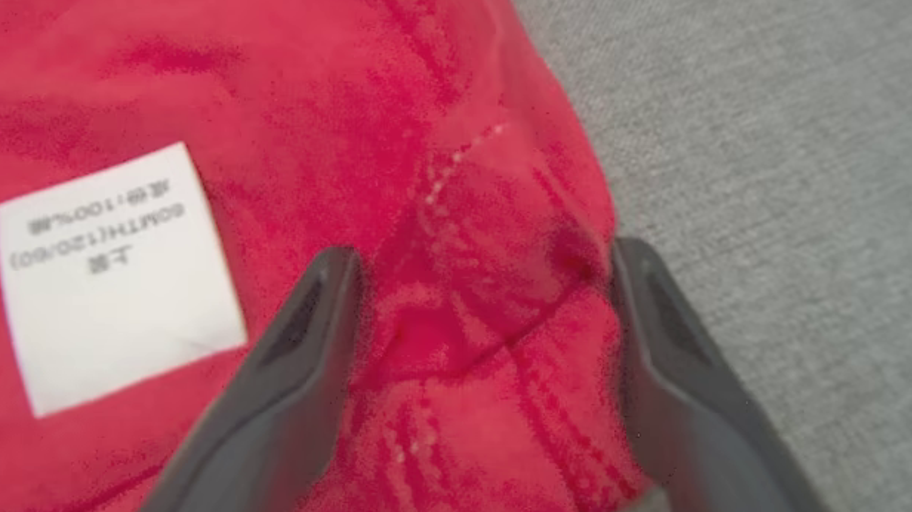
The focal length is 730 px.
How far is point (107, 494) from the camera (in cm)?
8.7
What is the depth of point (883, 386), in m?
0.09
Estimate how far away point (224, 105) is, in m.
0.11
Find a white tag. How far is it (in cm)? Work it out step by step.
Position in the image: (117, 273)
Endpoints: (7, 315), (219, 242)
Size in pixels = √((219 - 7)² + (315 - 242)²) = 224 px
Physical size ≈ 2.9 cm
Depth = focal length · physical size / size in pixels = 730 · 2.9 / 224 = 9.5 cm
